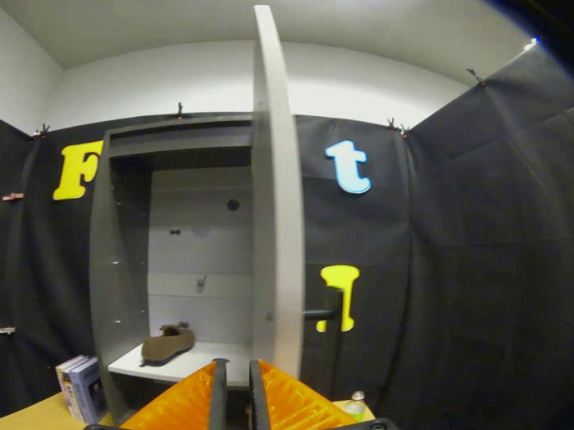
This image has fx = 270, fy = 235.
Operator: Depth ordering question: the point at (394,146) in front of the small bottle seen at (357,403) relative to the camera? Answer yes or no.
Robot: no
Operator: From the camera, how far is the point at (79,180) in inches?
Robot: The depth at the point at (79,180) is 34 in.
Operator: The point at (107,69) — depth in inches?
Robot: Measured from the camera, the point at (107,69) is 41 in away.
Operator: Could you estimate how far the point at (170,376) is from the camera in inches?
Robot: In this image, the depth of the point at (170,376) is roughly 17 in.
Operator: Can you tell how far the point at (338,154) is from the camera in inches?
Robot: The point at (338,154) has a depth from the camera of 41 in.
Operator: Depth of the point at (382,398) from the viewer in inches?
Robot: The point at (382,398) sits 33 in from the camera.
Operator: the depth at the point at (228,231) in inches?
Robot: The distance between the camera and the point at (228,231) comes out to 31 in.
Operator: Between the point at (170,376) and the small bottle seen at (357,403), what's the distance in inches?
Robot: A string stretched from the point at (170,376) to the small bottle seen at (357,403) would measure 17 in.
